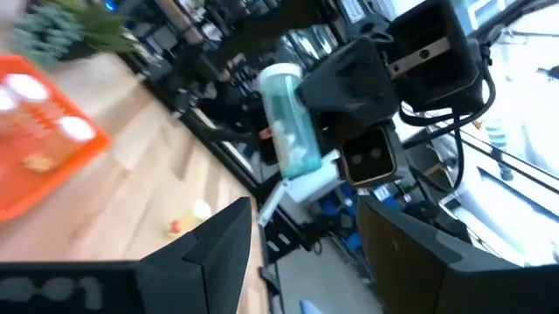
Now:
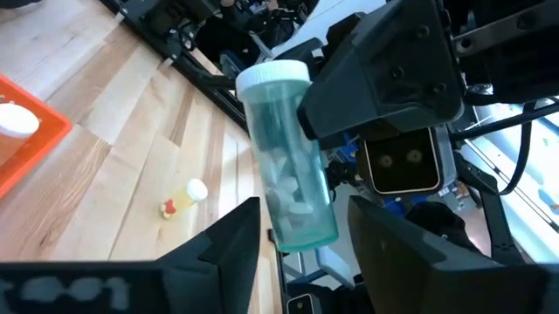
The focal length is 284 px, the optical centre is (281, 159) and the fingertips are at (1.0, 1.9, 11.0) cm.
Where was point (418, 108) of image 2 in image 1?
[370, 104]
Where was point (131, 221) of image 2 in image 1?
[142, 233]
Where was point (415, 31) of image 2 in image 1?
[364, 59]
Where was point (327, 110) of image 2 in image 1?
[314, 93]
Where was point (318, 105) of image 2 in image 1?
[308, 87]
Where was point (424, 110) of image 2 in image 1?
[374, 105]
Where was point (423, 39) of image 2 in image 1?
[369, 64]
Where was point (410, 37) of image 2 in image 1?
[363, 65]
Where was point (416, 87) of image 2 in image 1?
[368, 93]
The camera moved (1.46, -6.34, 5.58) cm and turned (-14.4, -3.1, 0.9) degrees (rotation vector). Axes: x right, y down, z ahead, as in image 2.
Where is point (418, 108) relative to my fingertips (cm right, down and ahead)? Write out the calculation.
Match in image 1: (370, 104)
Lens distortion: small
Corrected for the turn = (370, 104) rotated by (14.4, 3.1, -0.9) degrees = (394, 21)
Parallax in y = 21 − 108 = -87 px
Pixels from centre = 21 − 159 = -138 px
Depth = (focal length × move down − pixels from centre × move ahead) / parallax = (284 × (-6.34) − (-138) × 5.58) / (-87) = (-1800.56 − (-770.04)) / (-87) = -1030.52 / (-87) = 11.8 cm
Right of the camera = (x − centre x) × depth / focal length = (418 − 281) × 11.8 / 284 = 5.7 cm
Down from the camera = (y − centre y) × depth / focal length = (108 − 159) × 11.8 / 284 = -2.1 cm
From the fingertips = (right, down, depth) − fingertips = (5.7, -2.1, 11.8) − (1.0, 1.9, 11.0) = (4.7, -4.0, 0.8) cm
If I closed now, would that point be between the fingertips? no
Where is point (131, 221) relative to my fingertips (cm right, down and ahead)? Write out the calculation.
Match in image 1: (142, 233)
Lens distortion: small
Corrected for the turn = (142, 233) rotated by (14.4, 3.1, -0.9) degrees = (165, 161)
Parallax in y = 161 − 221 = -60 px
Pixels from centre = 161 − 159 = 2 px
Depth = (focal length × move down − pixels from centre × move ahead) / parallax = (284 × (-6.34) − 2 × 5.58) / (-60) = (-1800.56 − 11.16) / (-60) = -1811.72 / (-60) = 30.2 cm
Right of the camera = (x − centre x) × depth / focal length = (131 − 281) × 30.2 / 284 = -16.0 cm
Down from the camera = (y − centre y) × depth / focal length = (221 − 159) × 30.2 / 284 = 6.6 cm
From the fingertips = (right, down, depth) − fingertips = (-16.0, 6.6, 30.2) − (1.0, 1.9, 11.0) = (-17.0, 4.7, 19.2) cm
If I closed now, would that point be between the fingertips? no
